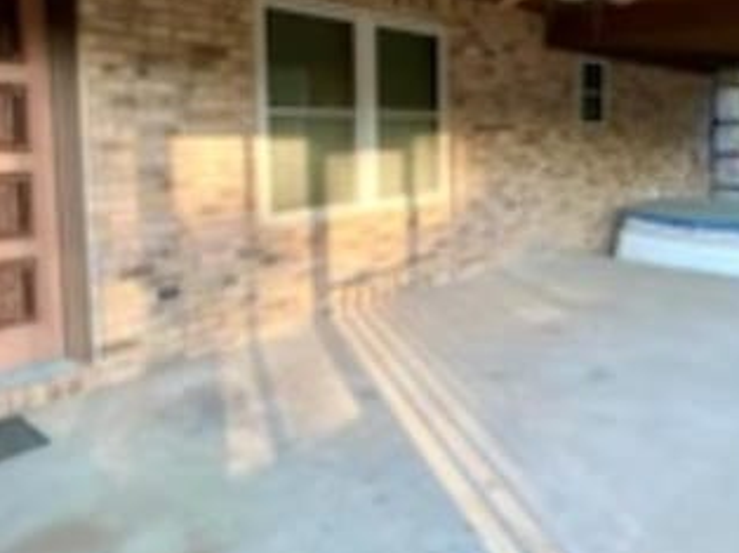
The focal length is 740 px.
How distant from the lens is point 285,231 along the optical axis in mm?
4756

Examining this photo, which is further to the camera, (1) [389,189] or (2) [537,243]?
(2) [537,243]

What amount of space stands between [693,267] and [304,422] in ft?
17.0

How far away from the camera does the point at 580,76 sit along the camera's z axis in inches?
282

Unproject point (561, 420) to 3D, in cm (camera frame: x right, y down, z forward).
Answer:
(85, 62, 326)

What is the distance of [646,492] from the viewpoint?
2.62m

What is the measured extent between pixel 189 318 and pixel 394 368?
1.17m

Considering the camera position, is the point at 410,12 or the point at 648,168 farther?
the point at 648,168

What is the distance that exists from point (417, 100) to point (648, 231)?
11.0 feet

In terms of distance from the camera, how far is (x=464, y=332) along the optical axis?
15.2 ft

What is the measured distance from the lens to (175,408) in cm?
369

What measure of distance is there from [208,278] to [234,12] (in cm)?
152

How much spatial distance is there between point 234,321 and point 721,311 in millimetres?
3182

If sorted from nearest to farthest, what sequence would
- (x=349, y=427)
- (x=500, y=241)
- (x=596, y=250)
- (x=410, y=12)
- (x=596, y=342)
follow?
(x=349, y=427) → (x=596, y=342) → (x=410, y=12) → (x=500, y=241) → (x=596, y=250)

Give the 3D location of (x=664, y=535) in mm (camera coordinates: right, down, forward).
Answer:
(950, 823, 2362)

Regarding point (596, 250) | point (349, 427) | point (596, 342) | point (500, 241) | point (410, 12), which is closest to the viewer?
point (349, 427)

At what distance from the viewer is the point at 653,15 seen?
223 inches

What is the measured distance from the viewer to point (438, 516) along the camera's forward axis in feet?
8.51

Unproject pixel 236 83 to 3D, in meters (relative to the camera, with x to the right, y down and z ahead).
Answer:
(-0.75, -1.13, 4.36)

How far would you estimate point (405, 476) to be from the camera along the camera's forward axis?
288 cm

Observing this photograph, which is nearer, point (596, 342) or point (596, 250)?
point (596, 342)

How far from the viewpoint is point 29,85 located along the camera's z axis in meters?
3.73

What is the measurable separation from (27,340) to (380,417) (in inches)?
69.4
